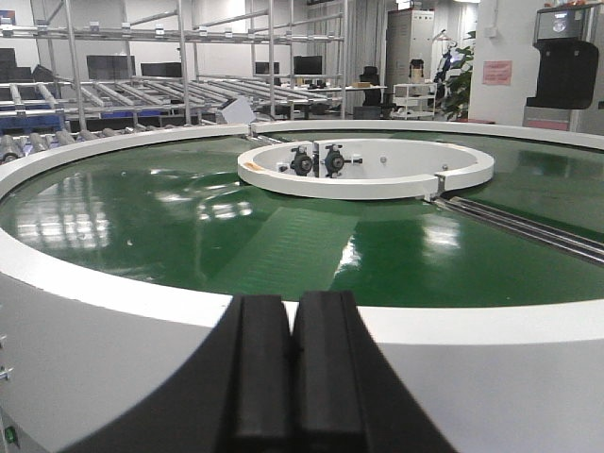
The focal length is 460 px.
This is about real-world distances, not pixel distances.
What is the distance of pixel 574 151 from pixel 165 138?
1281mm

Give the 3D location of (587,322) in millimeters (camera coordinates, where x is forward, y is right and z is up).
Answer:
(392, 242, -96)

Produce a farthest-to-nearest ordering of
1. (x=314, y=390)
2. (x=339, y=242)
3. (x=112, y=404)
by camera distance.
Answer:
(x=339, y=242), (x=112, y=404), (x=314, y=390)

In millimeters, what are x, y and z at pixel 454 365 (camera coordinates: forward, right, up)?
(366, 124, -124)

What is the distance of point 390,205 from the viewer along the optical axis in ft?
2.846

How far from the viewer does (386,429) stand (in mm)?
76

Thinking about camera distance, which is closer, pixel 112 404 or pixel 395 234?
pixel 112 404

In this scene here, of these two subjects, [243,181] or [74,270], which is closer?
[74,270]

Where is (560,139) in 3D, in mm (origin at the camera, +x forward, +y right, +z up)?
(1513, 848, 215)

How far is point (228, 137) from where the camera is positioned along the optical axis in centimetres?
172.5

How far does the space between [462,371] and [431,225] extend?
41.7cm

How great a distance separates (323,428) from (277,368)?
0.058 ft

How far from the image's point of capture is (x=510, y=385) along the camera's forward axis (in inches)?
14.64

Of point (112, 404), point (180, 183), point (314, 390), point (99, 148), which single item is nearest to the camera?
point (314, 390)

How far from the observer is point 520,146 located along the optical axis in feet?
4.918

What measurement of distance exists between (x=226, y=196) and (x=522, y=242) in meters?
0.531

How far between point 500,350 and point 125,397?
338 mm

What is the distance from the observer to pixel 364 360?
0.311 ft

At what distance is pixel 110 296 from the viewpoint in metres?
0.446

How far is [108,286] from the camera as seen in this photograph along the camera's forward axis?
0.466m

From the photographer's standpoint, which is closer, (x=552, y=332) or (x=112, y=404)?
(x=552, y=332)

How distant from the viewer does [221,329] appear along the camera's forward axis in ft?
0.341

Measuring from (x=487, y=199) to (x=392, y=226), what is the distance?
0.850ft
